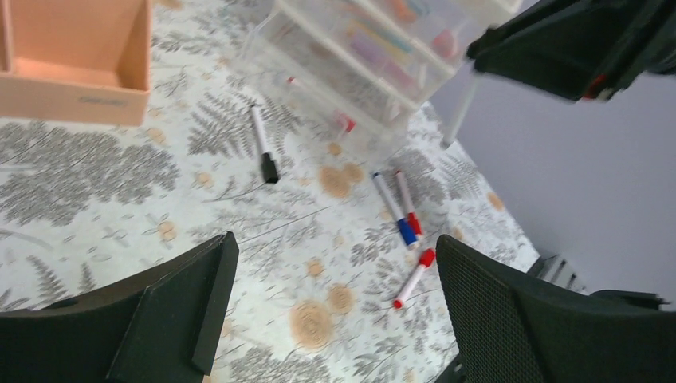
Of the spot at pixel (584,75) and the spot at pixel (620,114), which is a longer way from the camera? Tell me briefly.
The spot at pixel (620,114) is farther.
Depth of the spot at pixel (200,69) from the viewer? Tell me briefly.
Its depth is about 38.7 centimetres.
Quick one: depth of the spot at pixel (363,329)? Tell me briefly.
Around 32.5 centimetres.
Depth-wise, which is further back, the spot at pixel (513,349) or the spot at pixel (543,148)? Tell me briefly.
It would be the spot at pixel (543,148).
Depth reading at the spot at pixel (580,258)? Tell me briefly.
I'd say 65.0 centimetres.
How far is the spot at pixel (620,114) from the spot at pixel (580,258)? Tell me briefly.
About 26.9 centimetres, straight-line.
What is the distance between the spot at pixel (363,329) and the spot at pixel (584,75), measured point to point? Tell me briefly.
Looks like 27.4 centimetres.
